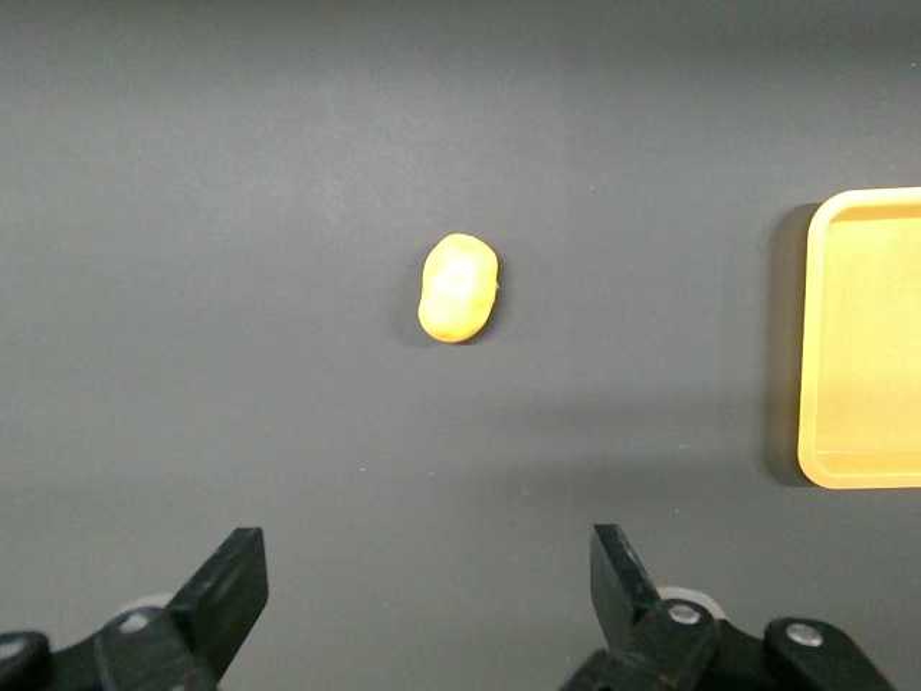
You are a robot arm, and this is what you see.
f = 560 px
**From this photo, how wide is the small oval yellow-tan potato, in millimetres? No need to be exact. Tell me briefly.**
I'd put it at 63 millimeters.

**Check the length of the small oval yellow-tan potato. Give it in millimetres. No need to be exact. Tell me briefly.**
I'd put the small oval yellow-tan potato at 92 millimeters.

